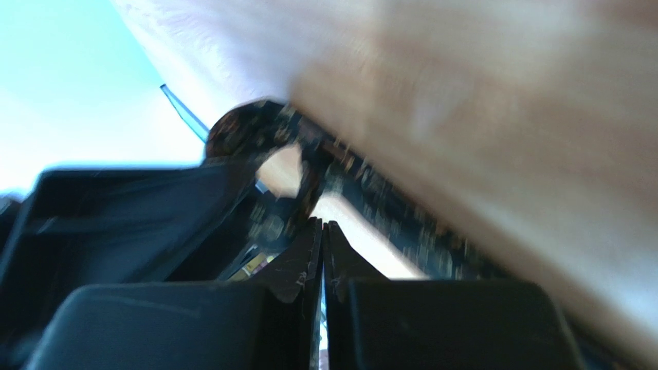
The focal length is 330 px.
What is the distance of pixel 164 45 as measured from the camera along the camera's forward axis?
32.7 centimetres

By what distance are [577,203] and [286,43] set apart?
104mm

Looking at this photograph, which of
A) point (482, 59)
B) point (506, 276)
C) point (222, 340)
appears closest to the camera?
point (222, 340)

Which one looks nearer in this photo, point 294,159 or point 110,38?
point 294,159

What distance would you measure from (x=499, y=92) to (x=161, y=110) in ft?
2.244

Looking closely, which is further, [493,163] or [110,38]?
[110,38]

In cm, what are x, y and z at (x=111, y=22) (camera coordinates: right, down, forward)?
(-34.7, -26.3, 53.4)

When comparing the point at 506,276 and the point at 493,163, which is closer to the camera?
the point at 493,163

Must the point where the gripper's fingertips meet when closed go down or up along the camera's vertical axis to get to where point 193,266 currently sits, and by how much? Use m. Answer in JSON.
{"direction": "down", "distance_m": 0.019}

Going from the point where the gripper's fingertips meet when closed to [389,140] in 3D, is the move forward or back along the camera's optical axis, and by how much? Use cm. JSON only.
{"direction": "back", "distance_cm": 4.0}

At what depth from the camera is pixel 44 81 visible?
1.694 feet

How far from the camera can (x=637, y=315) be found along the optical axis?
0.073 meters

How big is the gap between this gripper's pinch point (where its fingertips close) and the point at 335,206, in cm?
5.7

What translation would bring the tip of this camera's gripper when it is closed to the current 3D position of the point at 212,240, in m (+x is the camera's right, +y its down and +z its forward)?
(-0.050, 0.008, -0.001)

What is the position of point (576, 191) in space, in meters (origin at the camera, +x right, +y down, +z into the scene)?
(0.050, 0.001, 0.066)

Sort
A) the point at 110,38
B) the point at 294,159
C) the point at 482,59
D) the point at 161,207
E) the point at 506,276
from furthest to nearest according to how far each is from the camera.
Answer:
the point at 110,38, the point at 294,159, the point at 161,207, the point at 506,276, the point at 482,59

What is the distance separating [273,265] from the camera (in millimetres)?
89

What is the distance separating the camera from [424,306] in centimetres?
3.2

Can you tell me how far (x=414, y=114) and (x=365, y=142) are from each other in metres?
0.035

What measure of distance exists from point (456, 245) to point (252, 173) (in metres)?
0.084

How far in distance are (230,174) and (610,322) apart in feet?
0.418

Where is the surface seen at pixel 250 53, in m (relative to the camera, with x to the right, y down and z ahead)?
(-0.036, -0.063, 0.159)

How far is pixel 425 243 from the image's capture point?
119 millimetres

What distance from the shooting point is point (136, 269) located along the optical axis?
0.117 m

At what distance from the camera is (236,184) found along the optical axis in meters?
0.134

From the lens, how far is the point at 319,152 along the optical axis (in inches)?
5.92
